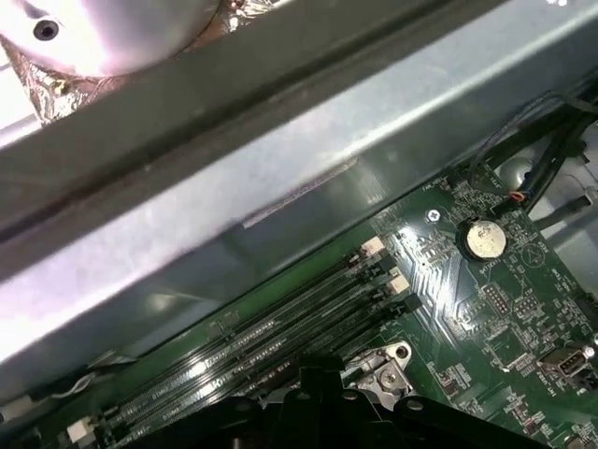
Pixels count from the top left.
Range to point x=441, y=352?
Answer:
179 millimeters from the camera.
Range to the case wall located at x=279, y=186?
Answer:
37 millimeters from the camera.
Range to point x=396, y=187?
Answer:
163 millimeters from the camera.
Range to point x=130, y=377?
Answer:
173 millimeters from the camera.
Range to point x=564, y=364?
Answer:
167 millimeters from the camera.
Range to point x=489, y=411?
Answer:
174 millimeters from the camera.
